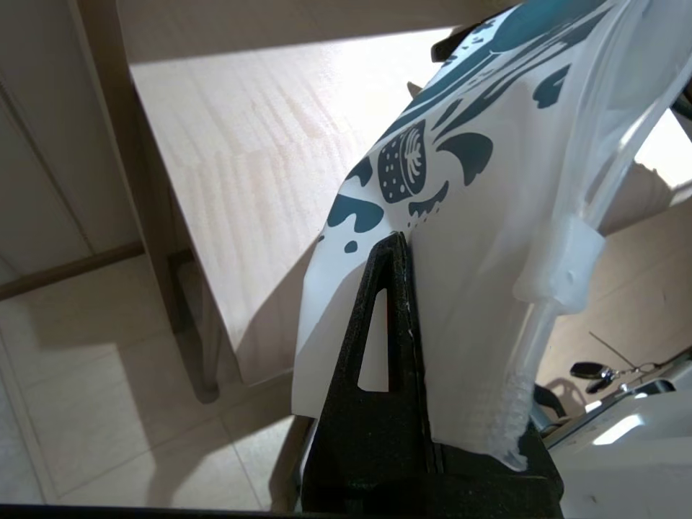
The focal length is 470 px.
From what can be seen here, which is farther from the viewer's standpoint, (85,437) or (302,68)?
(85,437)

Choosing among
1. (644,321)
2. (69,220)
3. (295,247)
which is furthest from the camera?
(644,321)

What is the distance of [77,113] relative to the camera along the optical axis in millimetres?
582

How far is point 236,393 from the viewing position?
0.989m

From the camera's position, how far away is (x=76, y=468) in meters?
0.883

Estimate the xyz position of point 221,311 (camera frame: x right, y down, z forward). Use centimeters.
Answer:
(-6.9, 2.9, 26.2)

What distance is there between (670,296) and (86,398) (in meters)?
1.646

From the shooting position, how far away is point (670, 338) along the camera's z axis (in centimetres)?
140.0

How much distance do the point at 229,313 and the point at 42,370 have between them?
85.7cm

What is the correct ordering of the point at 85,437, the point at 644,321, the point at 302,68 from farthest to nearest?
the point at 644,321 → the point at 85,437 → the point at 302,68

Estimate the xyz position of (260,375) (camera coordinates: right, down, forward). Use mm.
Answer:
(-49, 67, 270)

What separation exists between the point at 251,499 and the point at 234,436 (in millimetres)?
128

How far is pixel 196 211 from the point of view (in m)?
0.278

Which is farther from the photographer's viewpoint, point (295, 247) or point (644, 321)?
point (644, 321)

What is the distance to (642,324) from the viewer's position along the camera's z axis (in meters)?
1.388

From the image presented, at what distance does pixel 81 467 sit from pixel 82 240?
427 mm

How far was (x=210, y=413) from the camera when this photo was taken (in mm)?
970

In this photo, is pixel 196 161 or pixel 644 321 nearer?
pixel 196 161

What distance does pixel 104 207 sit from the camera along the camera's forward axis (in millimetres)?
815

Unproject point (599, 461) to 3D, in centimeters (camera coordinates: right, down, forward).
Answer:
(20.4, 16.4, 36.4)

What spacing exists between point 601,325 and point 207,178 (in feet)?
4.486

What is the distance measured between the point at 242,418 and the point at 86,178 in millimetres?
556

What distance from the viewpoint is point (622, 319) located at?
1.371 m
